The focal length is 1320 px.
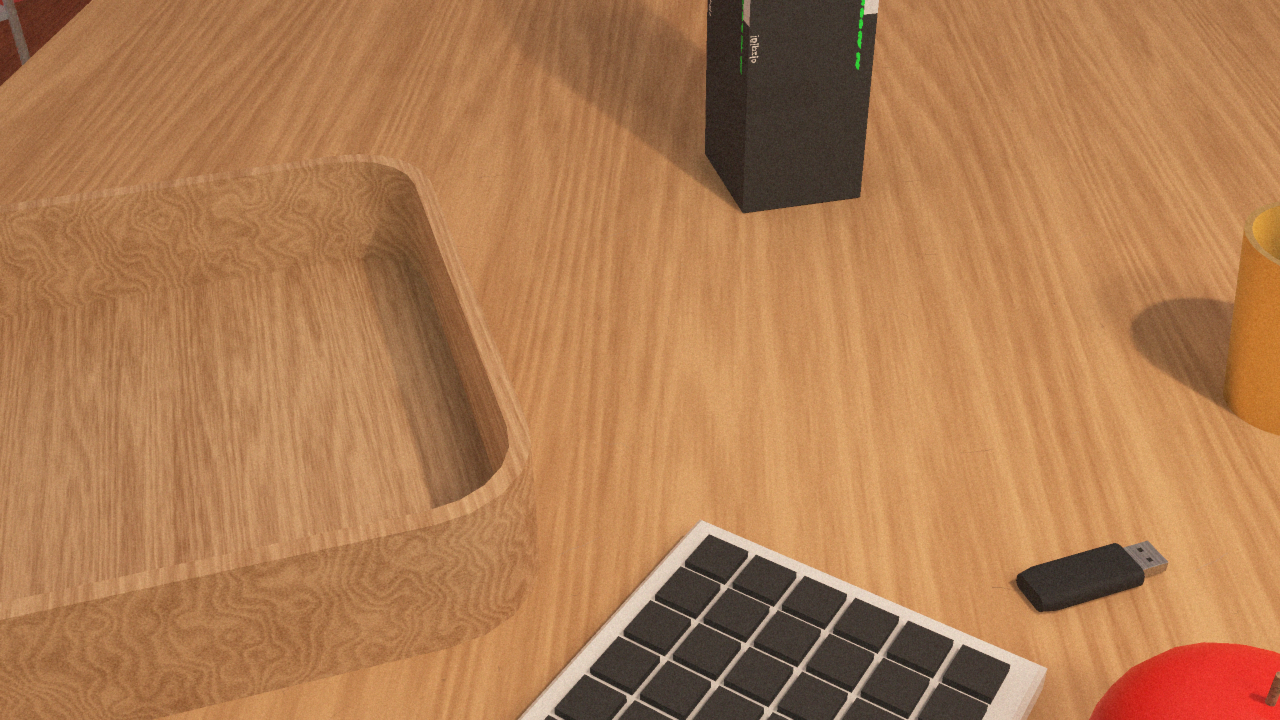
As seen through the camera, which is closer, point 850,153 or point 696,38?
point 850,153

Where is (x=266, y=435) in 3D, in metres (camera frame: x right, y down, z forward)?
(-0.152, 0.031, 0.539)

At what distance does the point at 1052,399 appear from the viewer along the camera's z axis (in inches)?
21.92

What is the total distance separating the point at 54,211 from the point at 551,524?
0.913 feet

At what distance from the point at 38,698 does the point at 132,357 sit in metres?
0.21

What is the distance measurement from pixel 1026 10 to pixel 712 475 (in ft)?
1.78

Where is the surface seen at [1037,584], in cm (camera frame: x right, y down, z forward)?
(13.8, 7.8, 45.9)

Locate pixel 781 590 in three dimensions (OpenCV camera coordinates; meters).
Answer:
(0.048, 0.078, 0.445)

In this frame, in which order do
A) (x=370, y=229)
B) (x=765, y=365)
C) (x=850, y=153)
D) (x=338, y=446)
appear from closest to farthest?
(x=338, y=446)
(x=765, y=365)
(x=370, y=229)
(x=850, y=153)

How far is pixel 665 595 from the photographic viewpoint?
0.44 m

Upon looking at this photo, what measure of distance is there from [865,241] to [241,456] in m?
0.32

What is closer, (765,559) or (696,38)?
(765,559)

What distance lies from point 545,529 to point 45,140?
0.46 meters

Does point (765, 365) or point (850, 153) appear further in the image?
point (850, 153)

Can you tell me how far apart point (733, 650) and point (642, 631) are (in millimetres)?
30

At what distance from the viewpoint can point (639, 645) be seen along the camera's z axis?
430 mm

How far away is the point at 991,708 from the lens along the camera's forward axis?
40.8cm

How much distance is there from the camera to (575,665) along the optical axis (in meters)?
0.42

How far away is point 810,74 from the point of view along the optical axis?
651 millimetres

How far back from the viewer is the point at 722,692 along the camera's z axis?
1.346ft

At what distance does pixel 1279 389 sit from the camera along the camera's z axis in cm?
52.2

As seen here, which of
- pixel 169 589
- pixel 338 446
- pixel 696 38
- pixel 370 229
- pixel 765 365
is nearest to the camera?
pixel 169 589

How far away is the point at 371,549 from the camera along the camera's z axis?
41.4 cm
